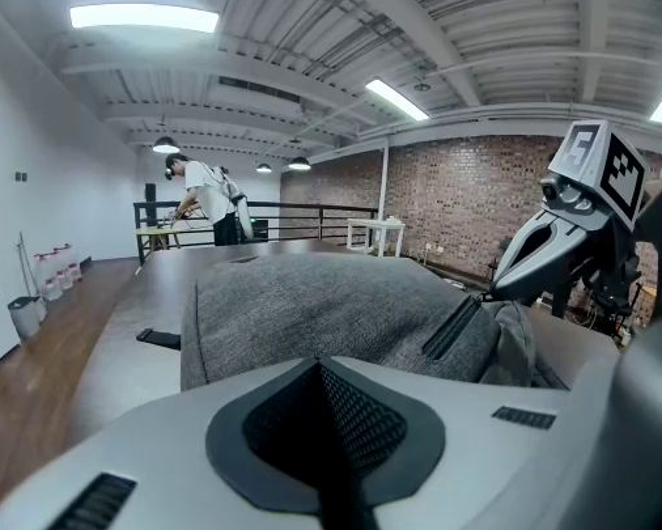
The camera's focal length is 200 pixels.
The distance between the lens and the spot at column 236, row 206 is 183.4 cm.
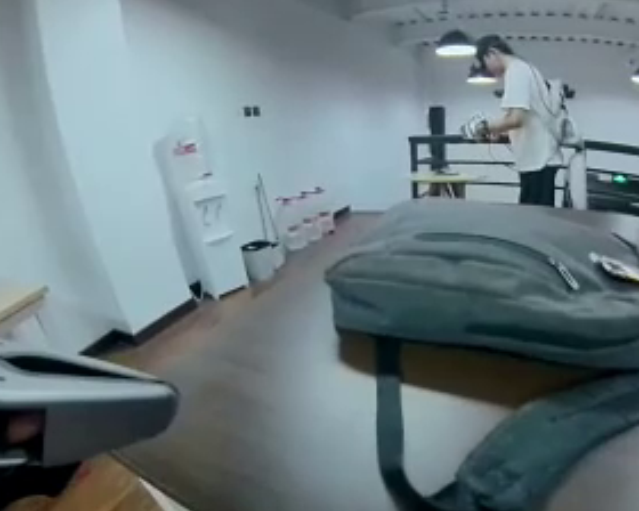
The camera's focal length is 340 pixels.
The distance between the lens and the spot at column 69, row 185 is 178.9 cm.
